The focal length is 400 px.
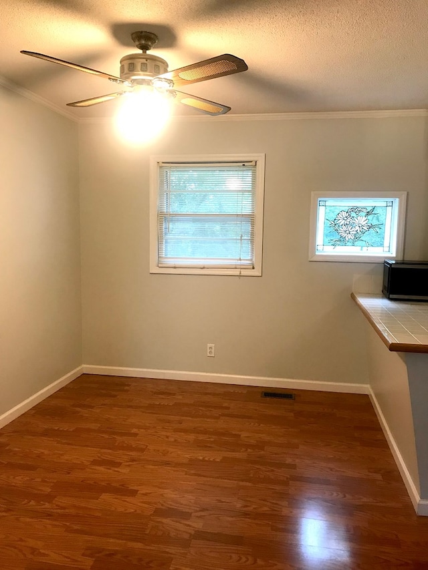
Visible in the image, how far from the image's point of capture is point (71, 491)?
2191 millimetres

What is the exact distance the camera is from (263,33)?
2.00 meters

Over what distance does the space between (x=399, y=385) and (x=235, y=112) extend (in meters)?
2.44

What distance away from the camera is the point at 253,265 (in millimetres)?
3592

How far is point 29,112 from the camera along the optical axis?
2988mm

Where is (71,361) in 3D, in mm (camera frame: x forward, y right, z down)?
(3758, -1335, 719)

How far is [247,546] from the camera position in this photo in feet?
6.03

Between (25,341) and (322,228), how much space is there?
8.54ft

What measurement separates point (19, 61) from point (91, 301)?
210 centimetres

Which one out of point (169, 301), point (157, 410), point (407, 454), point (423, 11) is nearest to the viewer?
point (423, 11)

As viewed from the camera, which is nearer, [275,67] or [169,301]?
[275,67]

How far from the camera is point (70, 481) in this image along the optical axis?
228 centimetres

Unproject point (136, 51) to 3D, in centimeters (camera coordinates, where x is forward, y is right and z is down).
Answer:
(223, -43, -130)

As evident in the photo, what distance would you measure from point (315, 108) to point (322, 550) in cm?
298

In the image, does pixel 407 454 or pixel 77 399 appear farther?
pixel 77 399

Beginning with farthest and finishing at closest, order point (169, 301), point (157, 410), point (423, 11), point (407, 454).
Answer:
point (169, 301), point (157, 410), point (407, 454), point (423, 11)

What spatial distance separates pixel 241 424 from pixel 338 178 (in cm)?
214

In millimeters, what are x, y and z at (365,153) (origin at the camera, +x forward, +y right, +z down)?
(3322, 1252, -1089)

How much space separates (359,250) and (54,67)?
105 inches

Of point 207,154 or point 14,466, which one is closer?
point 14,466

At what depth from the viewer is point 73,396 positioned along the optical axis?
3.42 m

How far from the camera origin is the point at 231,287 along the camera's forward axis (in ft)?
12.0

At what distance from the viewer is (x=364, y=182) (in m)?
3.34
